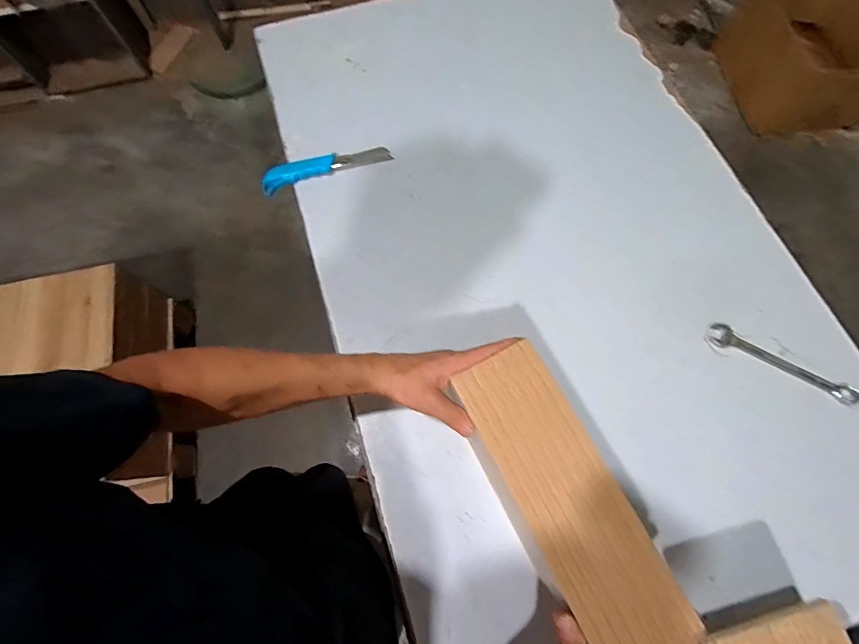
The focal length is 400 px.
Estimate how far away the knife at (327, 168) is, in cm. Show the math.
Edges: (261, 185), (386, 148)
Physical span parallel to the image plane ~ 21.5 cm
Span in the image = sqrt((386 - 261)**2 + (185 - 148)**2) = 130 px
Distance = focal length * physical span / span in the image = 400 * 21.5 / 130 = 66.2 cm
